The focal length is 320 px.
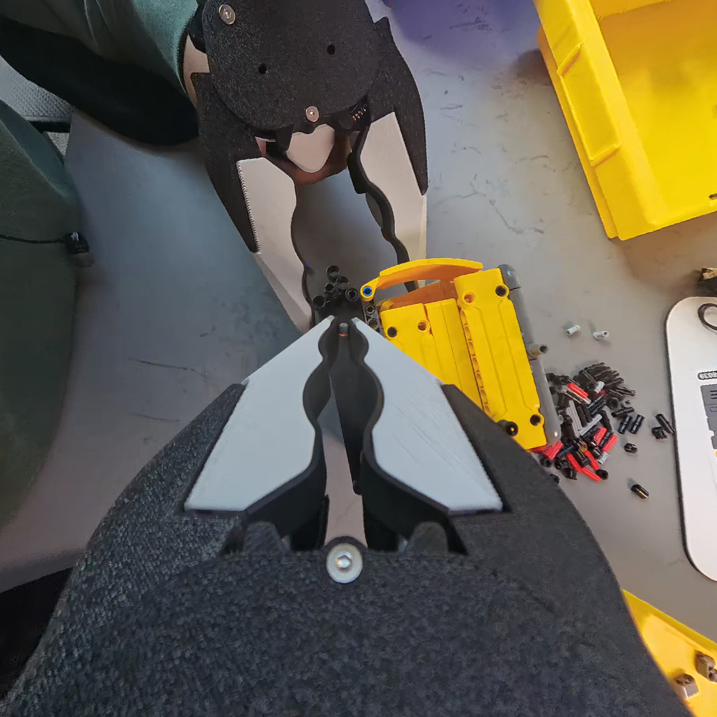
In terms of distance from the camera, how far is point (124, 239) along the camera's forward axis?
22.9 cm

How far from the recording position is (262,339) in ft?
0.781

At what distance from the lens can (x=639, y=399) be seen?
275 mm

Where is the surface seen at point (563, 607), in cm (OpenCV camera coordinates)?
(3.1, 3.8, 5.2)

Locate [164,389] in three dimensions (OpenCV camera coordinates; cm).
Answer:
(-13.9, 2.1, 22.6)

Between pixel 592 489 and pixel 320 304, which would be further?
pixel 592 489

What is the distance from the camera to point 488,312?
0.533 ft

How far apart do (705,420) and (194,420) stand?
378mm

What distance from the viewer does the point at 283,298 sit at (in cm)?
18.0

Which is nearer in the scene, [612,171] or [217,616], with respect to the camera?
[217,616]

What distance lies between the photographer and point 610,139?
233 millimetres

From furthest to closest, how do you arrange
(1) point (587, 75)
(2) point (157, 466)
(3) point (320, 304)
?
(1) point (587, 75) > (3) point (320, 304) > (2) point (157, 466)

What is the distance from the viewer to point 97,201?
228mm

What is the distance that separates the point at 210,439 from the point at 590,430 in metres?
0.288

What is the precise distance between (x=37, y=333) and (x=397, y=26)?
361 millimetres

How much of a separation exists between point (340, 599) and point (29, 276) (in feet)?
0.832

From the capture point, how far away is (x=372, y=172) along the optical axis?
0.161 meters

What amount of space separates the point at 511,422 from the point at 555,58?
28.7 centimetres

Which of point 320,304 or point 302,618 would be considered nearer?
point 302,618

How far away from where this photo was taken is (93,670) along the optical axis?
0.133ft

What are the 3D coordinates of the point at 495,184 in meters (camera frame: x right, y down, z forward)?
(0.113, -0.146, 0.272)

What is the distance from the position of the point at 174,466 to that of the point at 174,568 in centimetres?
2.2

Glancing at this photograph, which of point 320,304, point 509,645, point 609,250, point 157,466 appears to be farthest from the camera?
point 609,250
